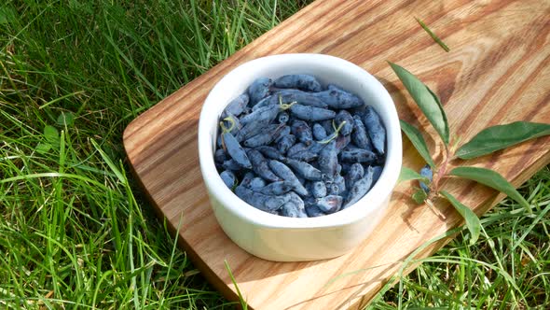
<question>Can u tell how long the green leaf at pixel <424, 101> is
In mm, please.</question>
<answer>54</answer>
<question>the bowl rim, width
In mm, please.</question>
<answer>100</answer>
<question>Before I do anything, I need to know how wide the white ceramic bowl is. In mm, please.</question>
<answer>103</answer>
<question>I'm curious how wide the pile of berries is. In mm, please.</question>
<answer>86</answer>
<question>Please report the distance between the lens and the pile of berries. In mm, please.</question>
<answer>639</answer>
